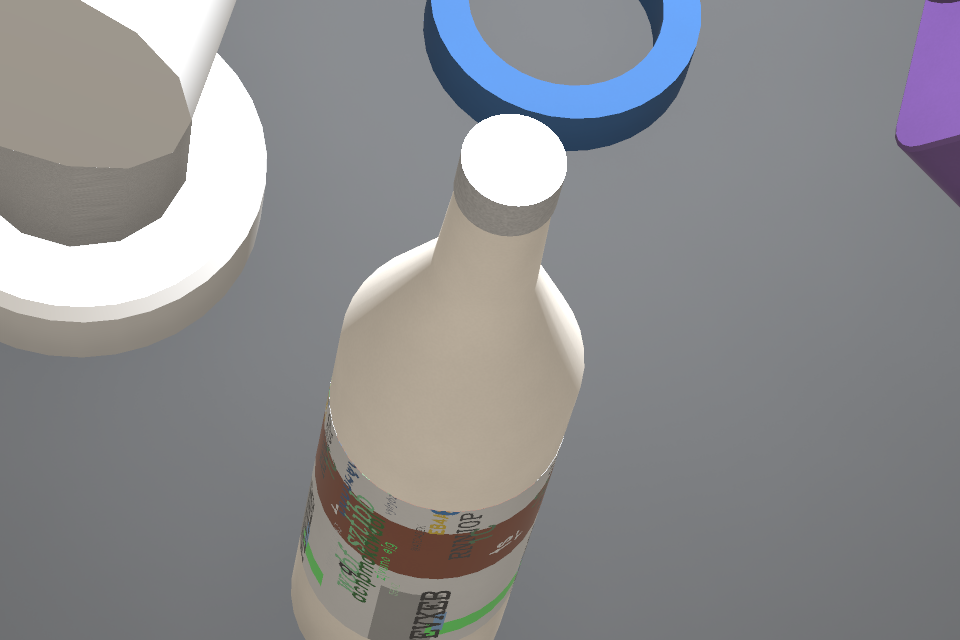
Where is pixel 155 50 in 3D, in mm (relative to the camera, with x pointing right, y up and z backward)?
(-101, 84, -1080)

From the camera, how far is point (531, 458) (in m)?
1.064

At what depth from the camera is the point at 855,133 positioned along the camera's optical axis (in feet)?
4.415

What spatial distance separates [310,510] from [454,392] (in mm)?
139

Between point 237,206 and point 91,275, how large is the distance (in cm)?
6.0

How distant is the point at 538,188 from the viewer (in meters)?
0.962

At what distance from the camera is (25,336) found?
1.241m

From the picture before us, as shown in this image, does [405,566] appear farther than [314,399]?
No

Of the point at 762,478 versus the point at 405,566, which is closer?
the point at 405,566

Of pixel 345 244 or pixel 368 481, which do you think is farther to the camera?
pixel 345 244

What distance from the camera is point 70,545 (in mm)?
1221

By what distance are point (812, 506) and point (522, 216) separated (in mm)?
336

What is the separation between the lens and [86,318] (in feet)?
4.029

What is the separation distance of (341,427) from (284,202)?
235mm

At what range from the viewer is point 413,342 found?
3.375 ft

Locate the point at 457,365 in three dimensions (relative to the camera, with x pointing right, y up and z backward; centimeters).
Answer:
(-0.7, -1.3, -102.5)

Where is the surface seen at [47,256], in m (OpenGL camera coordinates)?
(-0.154, 0.023, -1.234)

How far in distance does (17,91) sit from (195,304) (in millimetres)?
155

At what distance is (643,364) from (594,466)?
0.047 m

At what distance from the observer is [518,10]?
1.353 m

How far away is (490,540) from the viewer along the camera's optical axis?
1.108m
